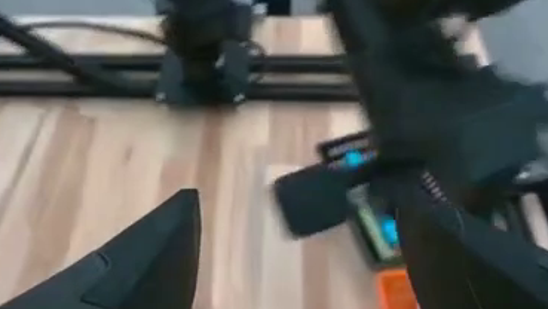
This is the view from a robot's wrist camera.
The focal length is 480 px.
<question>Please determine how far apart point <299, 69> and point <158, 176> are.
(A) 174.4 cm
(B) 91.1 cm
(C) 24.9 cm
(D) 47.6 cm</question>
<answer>(C) 24.9 cm</answer>
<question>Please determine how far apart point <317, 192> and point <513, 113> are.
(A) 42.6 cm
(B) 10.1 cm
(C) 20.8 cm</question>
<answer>(B) 10.1 cm</answer>
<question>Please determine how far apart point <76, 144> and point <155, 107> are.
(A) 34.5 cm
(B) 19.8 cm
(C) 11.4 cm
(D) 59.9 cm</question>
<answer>(C) 11.4 cm</answer>
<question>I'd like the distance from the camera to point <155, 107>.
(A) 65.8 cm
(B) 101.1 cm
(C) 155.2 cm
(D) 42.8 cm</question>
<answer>(A) 65.8 cm</answer>
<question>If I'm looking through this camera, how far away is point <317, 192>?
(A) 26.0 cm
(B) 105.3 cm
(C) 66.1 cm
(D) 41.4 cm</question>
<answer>(A) 26.0 cm</answer>
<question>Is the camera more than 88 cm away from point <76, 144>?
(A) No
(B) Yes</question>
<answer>(A) No</answer>
